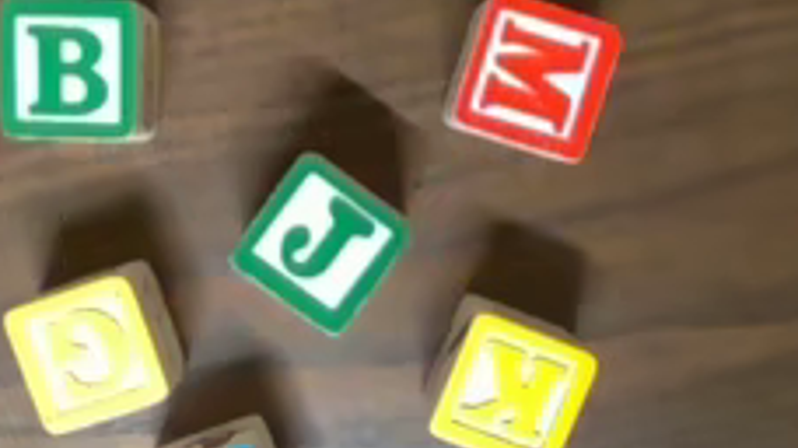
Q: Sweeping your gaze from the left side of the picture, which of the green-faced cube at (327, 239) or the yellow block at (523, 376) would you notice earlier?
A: The green-faced cube
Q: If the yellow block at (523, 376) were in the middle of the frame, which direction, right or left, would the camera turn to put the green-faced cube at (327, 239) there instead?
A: Left
